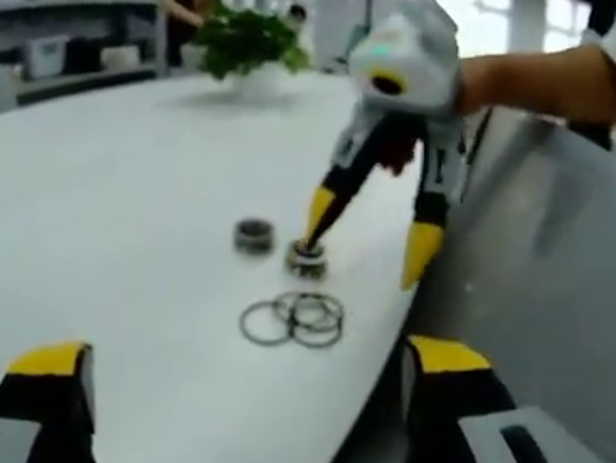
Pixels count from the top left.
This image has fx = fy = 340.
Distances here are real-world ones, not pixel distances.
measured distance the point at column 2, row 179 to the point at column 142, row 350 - 42.4 centimetres
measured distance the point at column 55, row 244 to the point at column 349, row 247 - 31.9 centimetres
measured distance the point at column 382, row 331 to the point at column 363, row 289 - 5.2 centimetres
